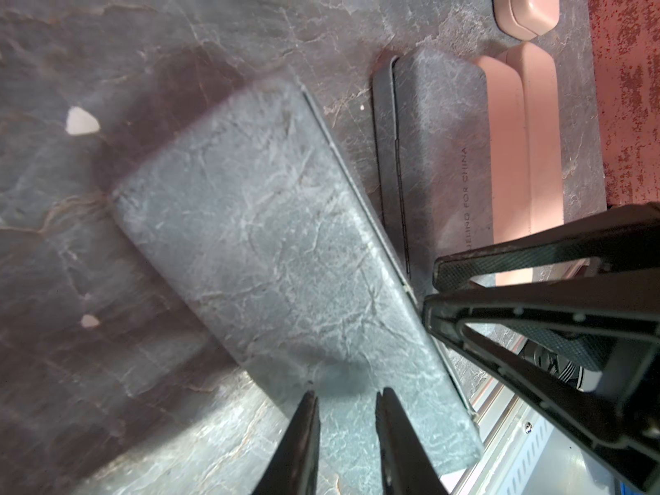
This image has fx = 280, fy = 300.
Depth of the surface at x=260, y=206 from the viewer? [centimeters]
8.3 cm.
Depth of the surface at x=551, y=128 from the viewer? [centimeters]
23.4 cm.
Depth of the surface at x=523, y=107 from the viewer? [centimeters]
20.6 cm.
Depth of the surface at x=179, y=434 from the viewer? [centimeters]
11.6 cm.
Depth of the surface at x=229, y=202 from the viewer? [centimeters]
8.2 cm.
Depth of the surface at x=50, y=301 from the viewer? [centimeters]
9.7 cm.
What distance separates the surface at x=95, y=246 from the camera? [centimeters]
10.2 cm.
